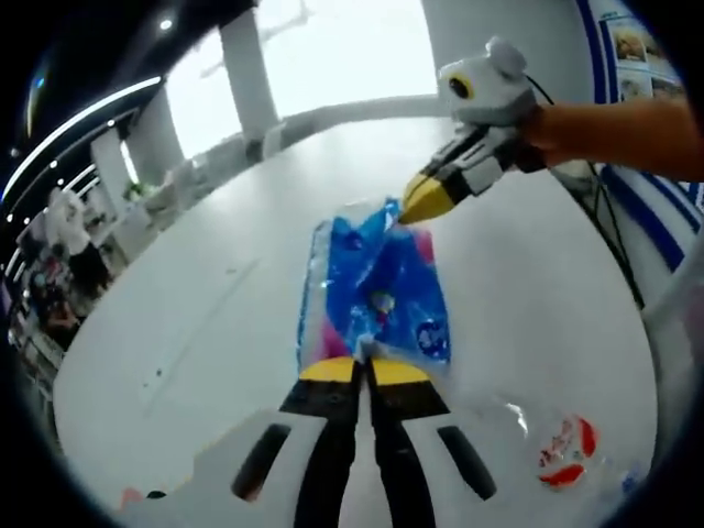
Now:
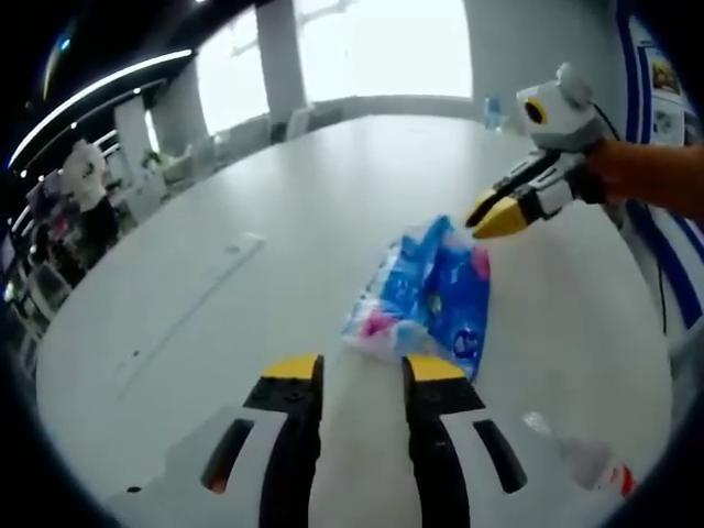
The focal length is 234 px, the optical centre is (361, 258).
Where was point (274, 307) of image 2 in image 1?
[273, 313]
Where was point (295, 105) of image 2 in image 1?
[267, 121]
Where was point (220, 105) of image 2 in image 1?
[194, 128]
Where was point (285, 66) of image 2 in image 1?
[253, 84]
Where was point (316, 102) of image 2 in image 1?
[287, 117]
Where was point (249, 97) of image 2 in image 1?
[221, 117]
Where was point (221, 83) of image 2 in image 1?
[193, 106]
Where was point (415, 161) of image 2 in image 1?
[383, 168]
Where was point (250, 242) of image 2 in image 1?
[245, 262]
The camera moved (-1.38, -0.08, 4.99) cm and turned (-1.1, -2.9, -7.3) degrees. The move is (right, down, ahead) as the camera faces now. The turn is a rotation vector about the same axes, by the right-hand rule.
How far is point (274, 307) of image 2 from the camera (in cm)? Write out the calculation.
Match in image 1: (273, 313)
Lens distortion: small
Corrected for the turn = (273, 313) rotated by (1.1, 2.9, 7.3) degrees = (281, 297)
Shift in y = 297 - 307 = -10 px
Pixels from centre = 297 - 258 = 39 px
Depth = (focal length * move down - pixels from centre * move ahead) / shift = (234 * (-0.08) - 39 * 4.99) / (-10) = (-18.72 - 194.61) / (-10) = -213.33 / (-10) = 21.3 cm
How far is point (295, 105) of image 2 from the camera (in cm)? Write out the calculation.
Match in image 1: (267, 121)
Lens distortion: too large to triangulate
Depth by eye: about 224.1 cm
